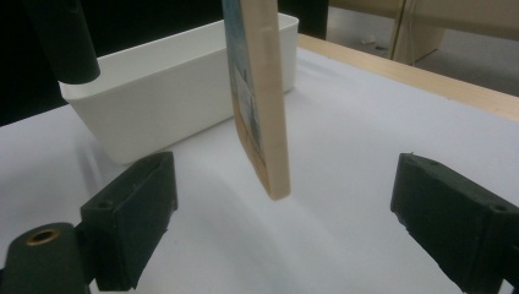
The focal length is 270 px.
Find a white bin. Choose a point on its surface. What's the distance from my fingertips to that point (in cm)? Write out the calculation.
Where the fingertips would meet: pixel (280, 162), depth ≈ 11.2 cm
White bin: pixel (157, 96), depth ≈ 27.4 cm
Ahead = object depth - fingertip depth = 27.4 - 11.2 = 16.2 cm
Right of the fingertips ≈ -11.4 cm
Down from the fingertips ≈ -5.9 cm
Straight-line distance = √(ahead² + right² + down²) = √(16.2² + (-11.4)² + (-5.9)²) = 20.7 cm
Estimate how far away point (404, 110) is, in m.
0.33
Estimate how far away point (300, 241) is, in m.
0.21
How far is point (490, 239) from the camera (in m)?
0.06
